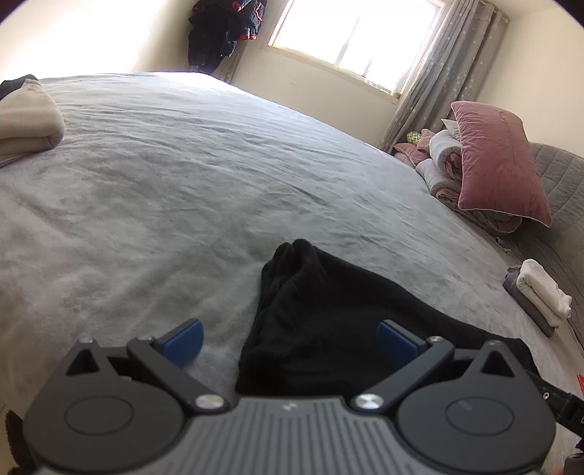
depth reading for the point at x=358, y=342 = 16.9 cm
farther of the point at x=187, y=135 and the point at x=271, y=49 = The point at x=271, y=49
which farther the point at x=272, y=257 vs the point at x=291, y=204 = The point at x=291, y=204
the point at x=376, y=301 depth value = 20.4 cm
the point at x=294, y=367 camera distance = 13.4 cm
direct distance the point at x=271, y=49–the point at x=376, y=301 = 277.5 cm
